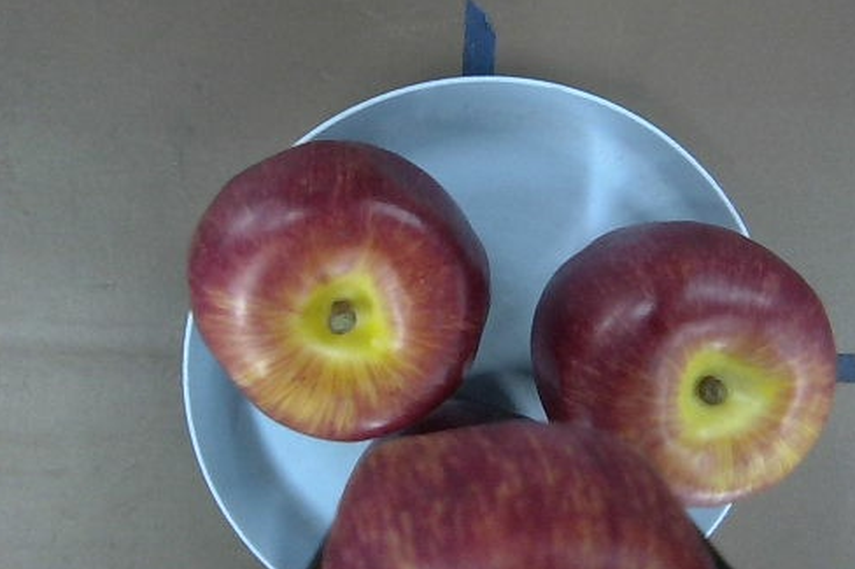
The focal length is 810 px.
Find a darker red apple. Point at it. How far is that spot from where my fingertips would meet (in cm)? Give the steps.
Where the fingertips would meet: pixel (508, 547), depth ≈ 16.0 cm
Darker red apple: pixel (510, 545), depth ≈ 10.1 cm
Forward = object depth − fingertip depth = 10.1 − 16.0 = -5.9 cm
Right of the fingertips ≈ -0.4 cm
Down from the fingertips ≈ -2.2 cm
Straight-line distance = √(forward² + right² + down²) = √((-5.9)² + (-0.4)² + (-2.2)²) = 6.3 cm
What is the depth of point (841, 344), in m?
0.272
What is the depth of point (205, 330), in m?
0.194
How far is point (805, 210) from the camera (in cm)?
26.3
